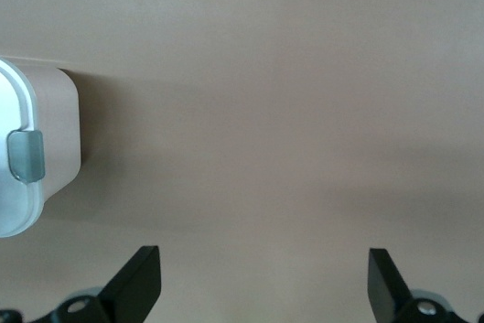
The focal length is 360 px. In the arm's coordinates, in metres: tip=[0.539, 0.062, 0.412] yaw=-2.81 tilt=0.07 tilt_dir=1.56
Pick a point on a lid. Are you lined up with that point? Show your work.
Lid: at (19, 138)
Spot straight below the gripper: (288, 118)
Gap right in the image ~ -0.318 m
Gap up in the image ~ 0.003 m
Image right, in the arm's axes = (cos(yaw), sin(yaw)) = (cos(-2.81), sin(-2.81)) = (-0.946, -0.326)
Image up, in the arm's axes = (-sin(yaw), cos(yaw)) = (0.326, -0.946)
Move = gap right * image right + gap up * image up = -0.318 * (-0.946, -0.326) + 0.003 * (0.326, -0.946) = (0.302, 0.101) m
Target = tip + move = (0.539, 0.062) + (0.302, 0.101) = (0.841, 0.163) m
Distance to move = sqrt(0.302**2 + 0.101**2) = 0.318 m
Lined up (within 0.02 m)? 0.318 >= 0.02, so no
